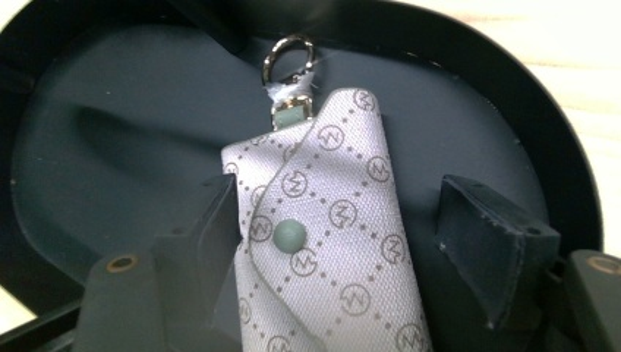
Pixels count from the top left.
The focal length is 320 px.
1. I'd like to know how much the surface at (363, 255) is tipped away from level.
approximately 6 degrees
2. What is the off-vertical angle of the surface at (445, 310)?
approximately 90 degrees
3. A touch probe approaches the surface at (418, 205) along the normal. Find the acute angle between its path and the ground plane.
approximately 87 degrees
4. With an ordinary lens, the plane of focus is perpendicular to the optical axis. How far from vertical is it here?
approximately 69 degrees
